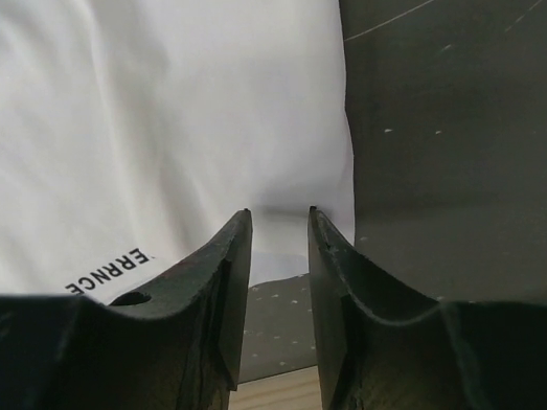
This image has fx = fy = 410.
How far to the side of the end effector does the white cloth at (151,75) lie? Left 41 millimeters.
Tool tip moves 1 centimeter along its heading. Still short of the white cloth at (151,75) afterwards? Yep.
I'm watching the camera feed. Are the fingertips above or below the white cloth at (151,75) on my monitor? Below.
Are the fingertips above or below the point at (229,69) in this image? Below.
